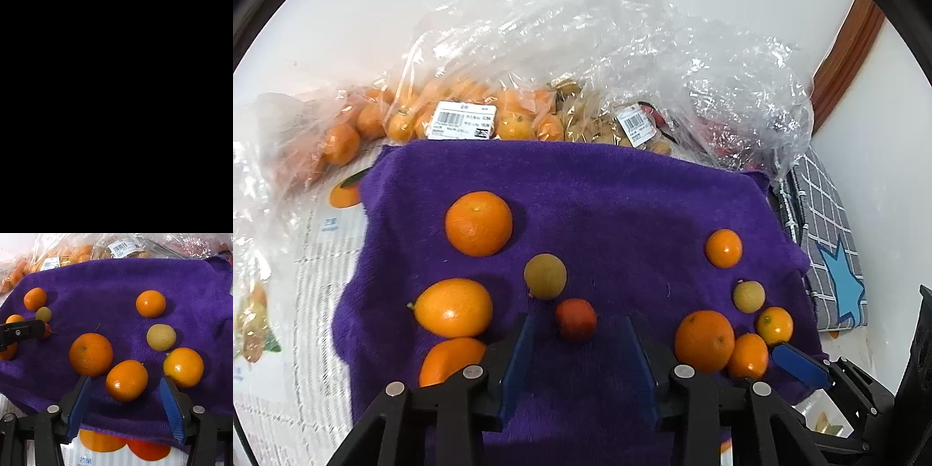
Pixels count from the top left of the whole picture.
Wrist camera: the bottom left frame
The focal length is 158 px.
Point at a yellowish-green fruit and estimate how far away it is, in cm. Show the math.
Position in the image: (161, 337)
Edge pixels: (146, 338), (176, 338)
Size in the image = 176 − 146 = 30 px
True size ≈ 2.9 cm
Distance from the camera = focal length × true size / size in the image = 158 × 2.9 / 30 = 15.3 cm
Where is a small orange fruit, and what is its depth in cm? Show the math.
Position in the image: (127, 381)
Edge pixels: (111, 396), (143, 365)
Size in the image = √((143 − 111)² + (396 − 365)²) = 45 px
True size ≈ 3.5 cm
Distance from the camera = focal length × true size / size in the image = 158 × 3.5 / 45 = 12.3 cm
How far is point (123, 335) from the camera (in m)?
0.17
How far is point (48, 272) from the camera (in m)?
0.24
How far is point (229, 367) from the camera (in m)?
0.11
